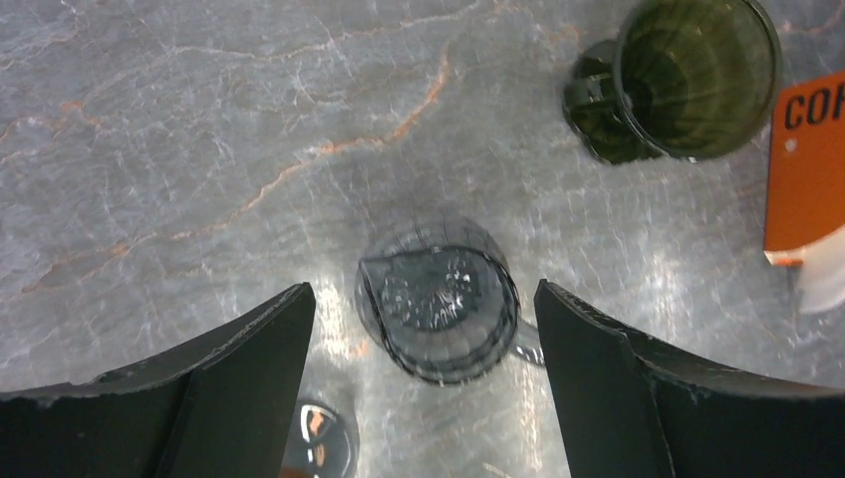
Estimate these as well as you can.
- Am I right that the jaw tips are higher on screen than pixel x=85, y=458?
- Yes.
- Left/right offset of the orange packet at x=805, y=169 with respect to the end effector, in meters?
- The TCP must translate sideways to align with the orange packet at x=805, y=169, by 0.275 meters right.
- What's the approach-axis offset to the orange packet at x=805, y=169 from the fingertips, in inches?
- Only counting the approach direction, the orange packet at x=805, y=169 is forward of the fingertip plane by 6.1 inches.
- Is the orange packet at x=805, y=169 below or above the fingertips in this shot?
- The orange packet at x=805, y=169 appears above the fingertips in the shot.
